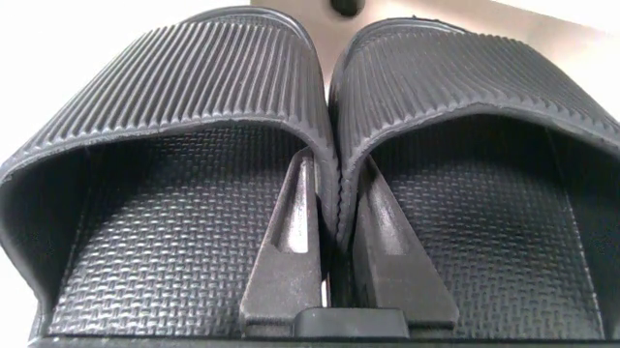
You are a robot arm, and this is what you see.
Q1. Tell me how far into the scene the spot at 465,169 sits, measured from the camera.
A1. Approximately 13.5 centimetres.

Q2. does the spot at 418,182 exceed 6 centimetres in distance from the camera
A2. Yes.

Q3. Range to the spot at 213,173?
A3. The camera is 12.6 centimetres from the spot at 213,173.

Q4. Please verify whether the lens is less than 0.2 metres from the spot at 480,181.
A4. Yes.

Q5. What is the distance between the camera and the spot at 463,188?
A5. Roughly 13.2 centimetres from the viewpoint.

